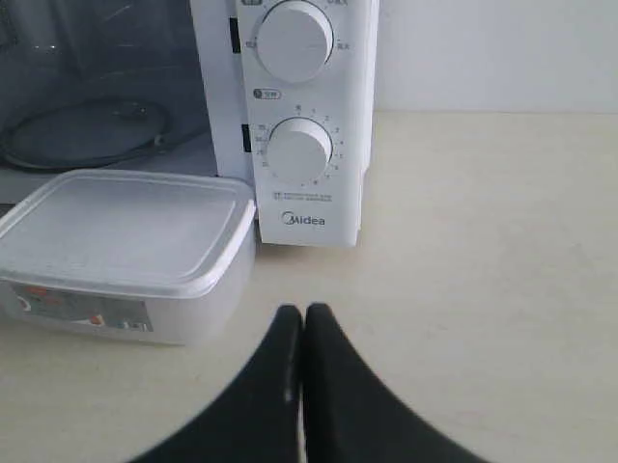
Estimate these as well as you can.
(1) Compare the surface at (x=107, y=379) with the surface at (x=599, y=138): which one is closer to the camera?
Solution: surface at (x=107, y=379)
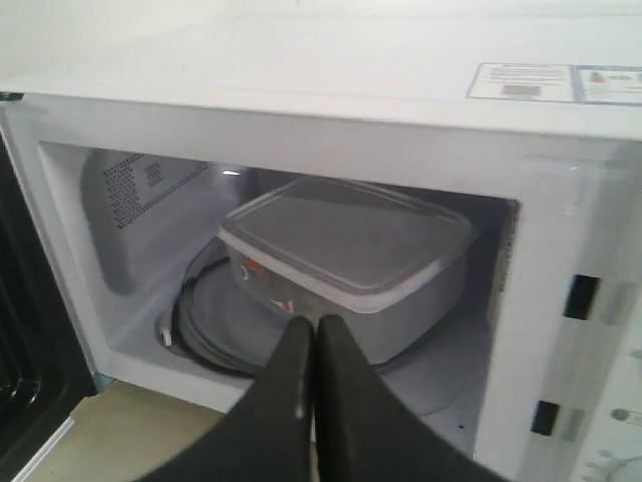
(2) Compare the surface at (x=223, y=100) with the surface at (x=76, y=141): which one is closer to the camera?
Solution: surface at (x=223, y=100)
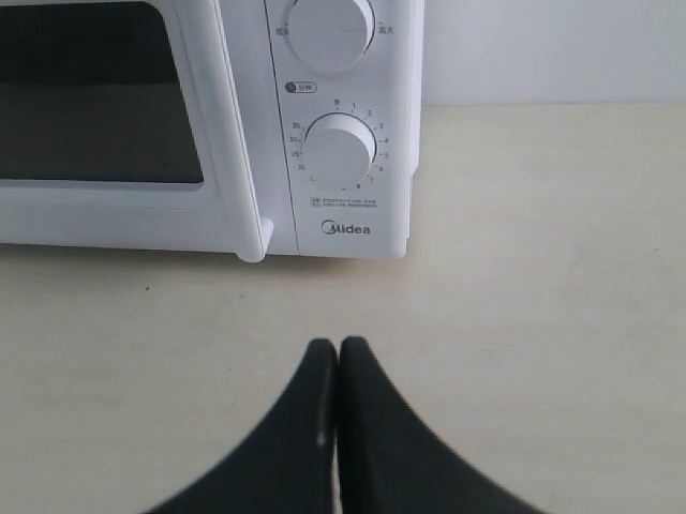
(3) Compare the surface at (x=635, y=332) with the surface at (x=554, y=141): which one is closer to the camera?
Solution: surface at (x=635, y=332)
